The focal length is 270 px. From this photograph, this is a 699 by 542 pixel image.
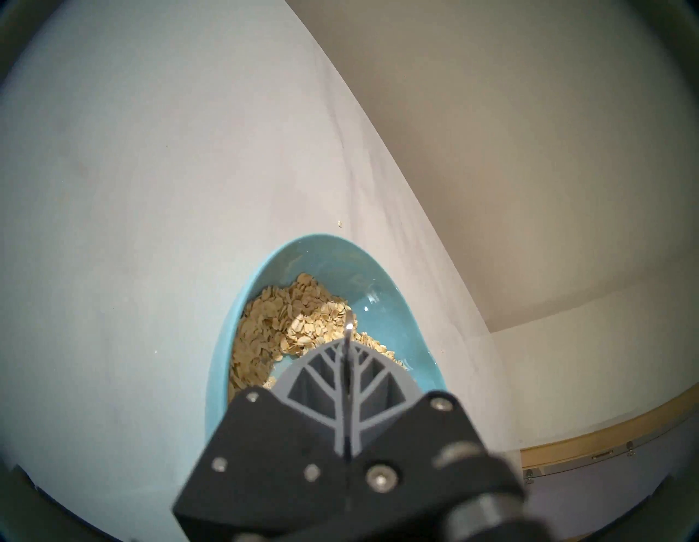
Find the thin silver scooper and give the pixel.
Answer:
(349,328)

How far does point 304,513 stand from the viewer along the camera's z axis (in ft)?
0.14

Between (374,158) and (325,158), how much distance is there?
247mm

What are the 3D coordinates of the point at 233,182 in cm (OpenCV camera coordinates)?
(-8.4, -6.5, 18.6)

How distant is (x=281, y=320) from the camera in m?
0.16

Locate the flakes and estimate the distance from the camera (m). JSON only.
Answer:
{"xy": [287, 321], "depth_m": 0.162}

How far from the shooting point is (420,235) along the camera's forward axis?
2.046 feet

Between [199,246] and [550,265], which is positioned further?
[550,265]

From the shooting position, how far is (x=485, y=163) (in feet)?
2.70

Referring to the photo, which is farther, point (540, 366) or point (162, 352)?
point (540, 366)

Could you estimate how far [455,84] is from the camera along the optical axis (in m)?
0.69

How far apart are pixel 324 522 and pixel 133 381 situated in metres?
0.10

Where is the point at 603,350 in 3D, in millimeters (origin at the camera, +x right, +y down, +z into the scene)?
(1087, 334, 936)

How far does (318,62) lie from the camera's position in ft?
1.63

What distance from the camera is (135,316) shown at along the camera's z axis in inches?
4.17

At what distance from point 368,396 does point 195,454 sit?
0.292 feet

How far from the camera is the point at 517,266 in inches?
41.83

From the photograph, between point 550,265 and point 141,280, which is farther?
point 550,265

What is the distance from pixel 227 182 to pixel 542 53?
923 mm
